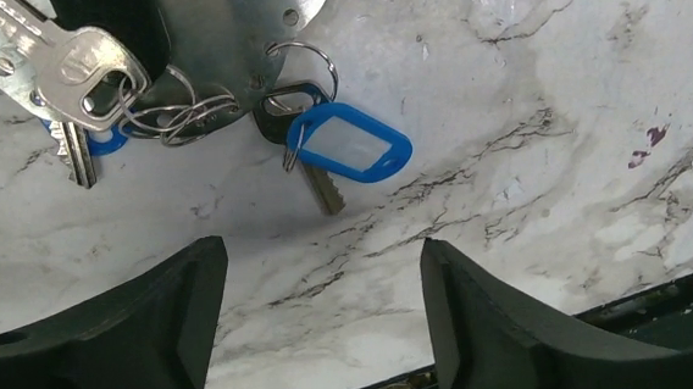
**Question:** Which side would I find the silver key located at (35, 60) on relative to my fingers, left or right?
1) left
2) right
**Answer:** 1)

**Question:** Is the pointing axis of your fingers within 3 cm of the blue key tag located at (336, 139)?
1) Yes
2) No
**Answer:** 1)

**Question:** I need the approach-axis distance from the fingertips to the silver key located at (35, 60).
**Answer:** 1.6 cm.

